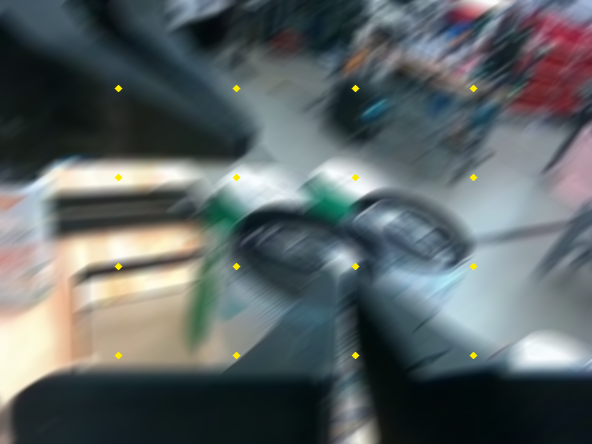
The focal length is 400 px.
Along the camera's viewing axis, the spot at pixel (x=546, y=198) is 12 ft out.
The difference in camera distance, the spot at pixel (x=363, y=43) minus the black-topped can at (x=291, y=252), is 11 ft.
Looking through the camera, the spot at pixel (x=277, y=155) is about 9 ft away.
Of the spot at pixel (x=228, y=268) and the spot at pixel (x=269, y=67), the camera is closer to the spot at pixel (x=228, y=268).
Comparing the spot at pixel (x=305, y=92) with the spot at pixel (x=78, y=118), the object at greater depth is the spot at pixel (x=305, y=92).
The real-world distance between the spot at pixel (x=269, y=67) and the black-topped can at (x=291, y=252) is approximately 17 ft.
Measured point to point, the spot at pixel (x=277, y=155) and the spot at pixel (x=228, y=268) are 9 ft apart.
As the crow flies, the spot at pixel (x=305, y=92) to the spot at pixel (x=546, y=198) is 9 ft.
